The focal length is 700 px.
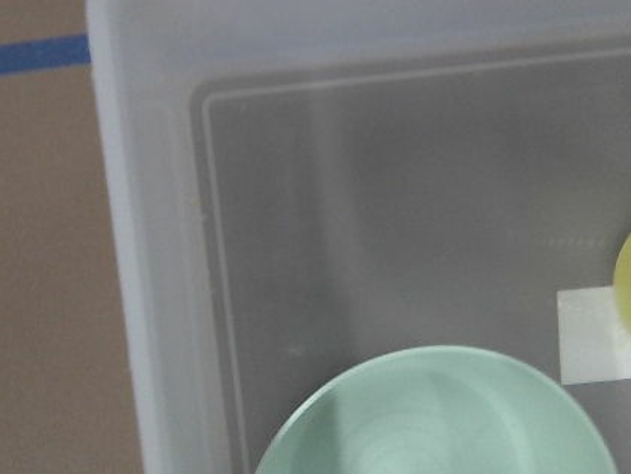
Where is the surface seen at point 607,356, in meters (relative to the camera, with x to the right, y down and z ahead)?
(0.111, 0.045, 0.268)

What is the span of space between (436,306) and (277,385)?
0.066 metres

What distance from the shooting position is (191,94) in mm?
252

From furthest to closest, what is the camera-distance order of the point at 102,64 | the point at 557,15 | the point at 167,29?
1. the point at 557,15
2. the point at 167,29
3. the point at 102,64

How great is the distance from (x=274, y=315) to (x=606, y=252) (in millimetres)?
127

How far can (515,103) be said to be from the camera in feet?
0.856

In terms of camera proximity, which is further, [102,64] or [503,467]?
[503,467]

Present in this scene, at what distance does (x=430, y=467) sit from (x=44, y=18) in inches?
8.39

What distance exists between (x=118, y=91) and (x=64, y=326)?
12.7 centimetres

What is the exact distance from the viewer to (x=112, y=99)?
15.0 cm

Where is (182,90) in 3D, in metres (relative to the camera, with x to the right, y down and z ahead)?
(-0.048, -0.053, 0.251)

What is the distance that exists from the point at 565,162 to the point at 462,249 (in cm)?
5.0

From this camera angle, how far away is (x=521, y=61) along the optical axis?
0.855ft

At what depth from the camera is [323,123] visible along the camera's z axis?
256 mm

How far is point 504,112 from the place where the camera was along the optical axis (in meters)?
0.261

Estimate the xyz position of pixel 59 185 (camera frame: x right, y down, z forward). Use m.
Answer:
(-0.091, -0.018, 0.249)

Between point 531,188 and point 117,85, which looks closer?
point 117,85

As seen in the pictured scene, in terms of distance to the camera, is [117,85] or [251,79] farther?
[251,79]

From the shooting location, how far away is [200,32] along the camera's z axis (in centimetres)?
20.8

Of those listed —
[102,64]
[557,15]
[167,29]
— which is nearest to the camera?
[102,64]

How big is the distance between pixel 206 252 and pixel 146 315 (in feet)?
0.333

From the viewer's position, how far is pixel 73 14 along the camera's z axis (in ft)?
0.814

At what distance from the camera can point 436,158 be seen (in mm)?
260
